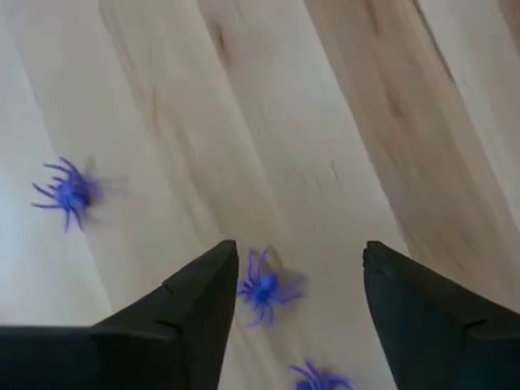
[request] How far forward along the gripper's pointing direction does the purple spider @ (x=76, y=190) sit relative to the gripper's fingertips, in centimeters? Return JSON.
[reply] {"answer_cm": 5.8}
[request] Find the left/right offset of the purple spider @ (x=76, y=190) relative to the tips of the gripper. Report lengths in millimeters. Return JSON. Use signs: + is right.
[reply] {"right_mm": -102}
